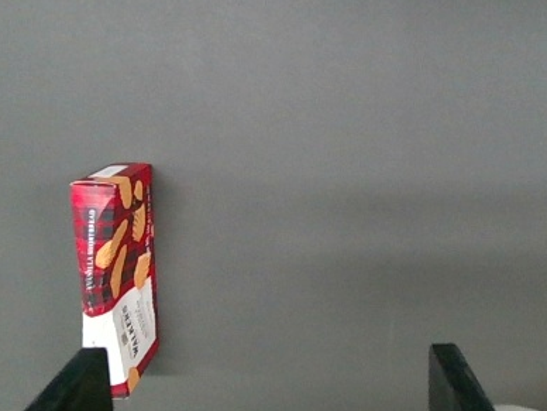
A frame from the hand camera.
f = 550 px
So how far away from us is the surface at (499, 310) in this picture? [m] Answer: Approximately 0.567 m.
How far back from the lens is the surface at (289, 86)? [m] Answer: Approximately 0.527 m.
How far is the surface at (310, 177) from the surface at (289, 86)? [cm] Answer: Approximately 9.1 cm.
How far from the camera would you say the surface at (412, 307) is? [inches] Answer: Approximately 22.5 in.
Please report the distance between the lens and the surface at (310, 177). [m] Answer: Approximately 0.545 m.
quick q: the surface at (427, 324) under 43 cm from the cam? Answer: No.
